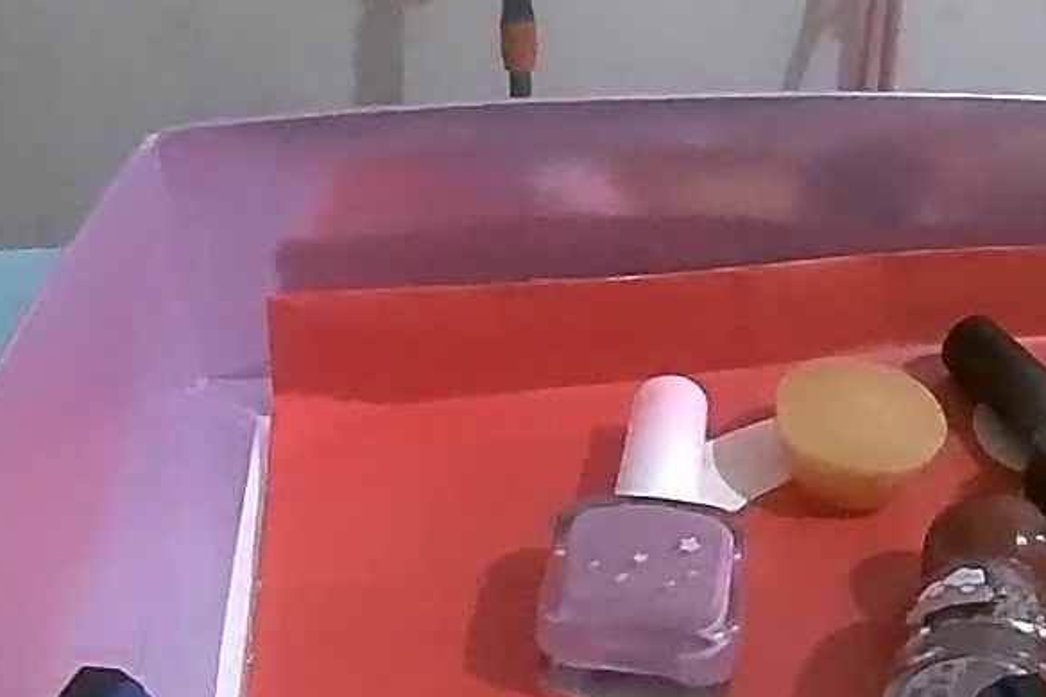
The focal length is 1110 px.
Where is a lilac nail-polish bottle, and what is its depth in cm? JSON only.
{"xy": [647, 563], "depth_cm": 19.0}
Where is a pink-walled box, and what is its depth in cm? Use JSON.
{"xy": [90, 513], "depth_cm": 17.4}
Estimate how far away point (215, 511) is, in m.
0.225
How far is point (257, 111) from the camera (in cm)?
116.0
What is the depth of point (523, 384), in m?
0.259
